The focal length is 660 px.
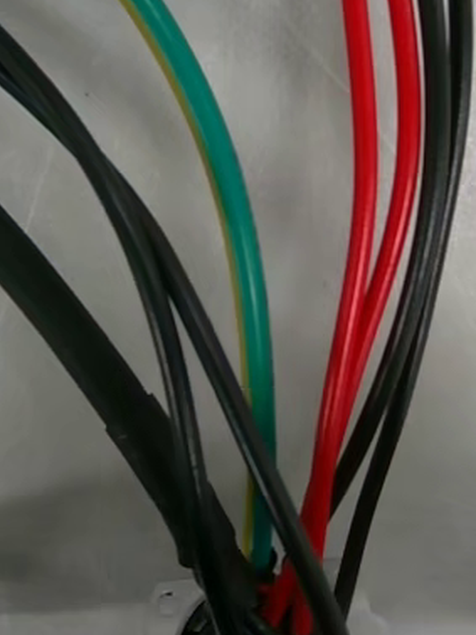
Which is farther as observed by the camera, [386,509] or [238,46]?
[386,509]

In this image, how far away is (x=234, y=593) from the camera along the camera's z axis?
7.9 cm

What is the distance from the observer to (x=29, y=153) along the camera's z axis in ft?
0.268

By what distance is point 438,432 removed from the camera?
0.305 ft

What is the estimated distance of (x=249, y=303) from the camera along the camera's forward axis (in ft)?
0.237

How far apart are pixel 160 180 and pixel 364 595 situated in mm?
70

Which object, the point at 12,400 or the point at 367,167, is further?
the point at 12,400

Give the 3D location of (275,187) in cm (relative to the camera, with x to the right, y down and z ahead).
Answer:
(0.5, -1.6, 8.1)

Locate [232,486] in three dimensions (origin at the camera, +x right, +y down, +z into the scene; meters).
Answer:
(-0.001, 0.024, 0.098)

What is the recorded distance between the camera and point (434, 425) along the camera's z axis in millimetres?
93

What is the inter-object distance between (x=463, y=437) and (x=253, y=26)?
6.2cm

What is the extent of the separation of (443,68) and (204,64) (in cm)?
2.7

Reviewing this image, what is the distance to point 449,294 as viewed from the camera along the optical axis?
8.5cm

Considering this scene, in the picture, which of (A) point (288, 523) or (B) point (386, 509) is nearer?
(A) point (288, 523)

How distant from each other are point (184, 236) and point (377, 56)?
0.032m

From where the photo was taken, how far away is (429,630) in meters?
0.107

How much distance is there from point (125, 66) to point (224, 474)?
57 millimetres

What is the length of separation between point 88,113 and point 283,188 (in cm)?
2.5

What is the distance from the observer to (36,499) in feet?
0.334

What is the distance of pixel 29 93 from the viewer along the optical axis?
0.069 metres

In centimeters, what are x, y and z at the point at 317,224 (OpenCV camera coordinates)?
(1.0, -1.2, 8.2)
